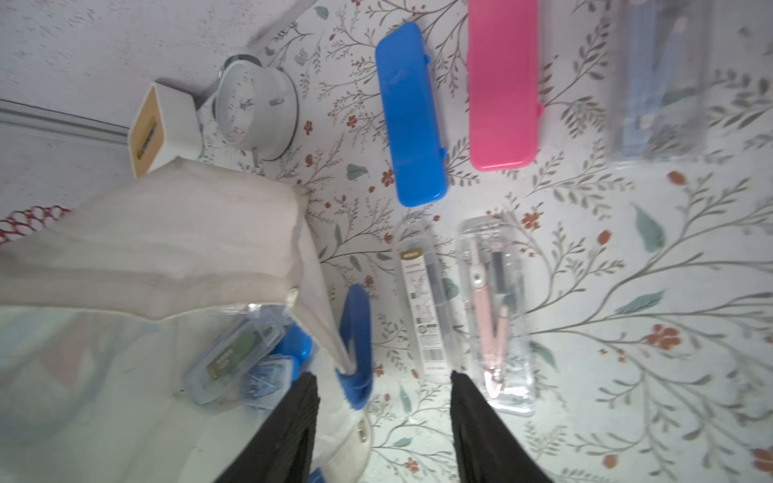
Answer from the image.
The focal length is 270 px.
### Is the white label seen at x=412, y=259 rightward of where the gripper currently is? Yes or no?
Yes.

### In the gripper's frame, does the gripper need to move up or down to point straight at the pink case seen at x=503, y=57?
Up.

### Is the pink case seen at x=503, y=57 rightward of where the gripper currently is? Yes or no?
Yes.

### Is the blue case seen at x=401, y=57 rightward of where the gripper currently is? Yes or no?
Yes.

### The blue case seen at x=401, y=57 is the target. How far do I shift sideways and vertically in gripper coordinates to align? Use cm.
Right 1.5 centimetres, up 11.7 centimetres.

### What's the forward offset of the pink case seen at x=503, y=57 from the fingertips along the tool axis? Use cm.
Around 19.1 centimetres.

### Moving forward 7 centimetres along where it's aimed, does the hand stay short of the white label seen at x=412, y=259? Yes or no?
Yes.

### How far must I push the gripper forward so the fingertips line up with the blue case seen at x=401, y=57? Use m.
Around 0.249 metres.

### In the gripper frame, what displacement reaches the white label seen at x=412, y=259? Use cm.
Right 2.6 centimetres, down 4.5 centimetres, forward 16.1 centimetres.

